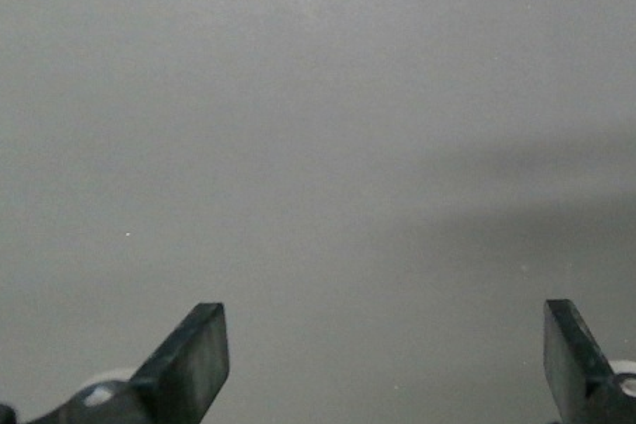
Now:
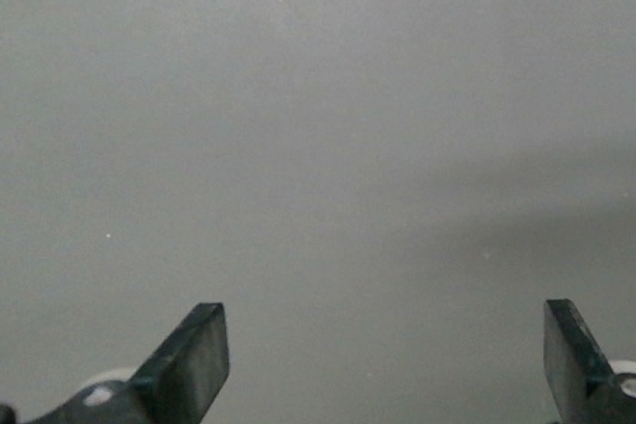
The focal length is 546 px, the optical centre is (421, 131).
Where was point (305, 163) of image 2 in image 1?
[335, 165]
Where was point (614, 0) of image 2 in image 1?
out of view
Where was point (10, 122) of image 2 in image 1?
[27, 114]
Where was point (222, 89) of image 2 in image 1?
[249, 84]
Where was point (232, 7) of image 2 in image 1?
out of view
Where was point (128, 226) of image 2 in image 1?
[148, 226]
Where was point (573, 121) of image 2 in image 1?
[623, 128]
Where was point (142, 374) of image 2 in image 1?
on the gripper
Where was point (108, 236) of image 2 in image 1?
[127, 235]
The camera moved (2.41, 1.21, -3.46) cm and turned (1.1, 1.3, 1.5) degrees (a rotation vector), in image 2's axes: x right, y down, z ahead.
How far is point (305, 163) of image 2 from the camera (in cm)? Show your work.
Same point in image 1: (335, 165)
Lens distortion: small
Without the rotation = (335, 165) rotated by (-1.1, -1.3, -1.5) degrees = (323, 178)
Parallax in x = 323 − 305 = 18 px
Pixels from centre = 323 − 421 = -98 px
Depth = (focal length × move right − pixels from centre × move ahead) ÷ parallax = (546 × 2.41 − (-98) × (-3.46)) ÷ 18 = (1315.86 − 339.08) ÷ 18 = 976.78 ÷ 18 = 54.3 cm
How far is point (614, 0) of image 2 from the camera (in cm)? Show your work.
Same point in image 1: out of view, so can't triangulate
Depth ≈ 53.0 cm
